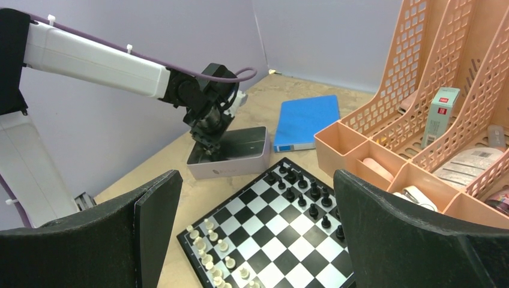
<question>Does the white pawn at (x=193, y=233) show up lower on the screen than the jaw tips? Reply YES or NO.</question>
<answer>YES.</answer>
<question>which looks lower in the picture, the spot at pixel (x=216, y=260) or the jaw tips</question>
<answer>The spot at pixel (x=216, y=260).</answer>
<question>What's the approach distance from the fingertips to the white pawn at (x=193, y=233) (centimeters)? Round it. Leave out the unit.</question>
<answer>10</answer>
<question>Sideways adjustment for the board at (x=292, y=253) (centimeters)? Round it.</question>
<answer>right by 6</answer>
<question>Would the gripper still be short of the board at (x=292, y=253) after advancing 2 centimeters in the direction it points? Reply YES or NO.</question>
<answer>YES.</answer>
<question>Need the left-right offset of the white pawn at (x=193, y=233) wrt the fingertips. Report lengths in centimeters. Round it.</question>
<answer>left by 12</answer>
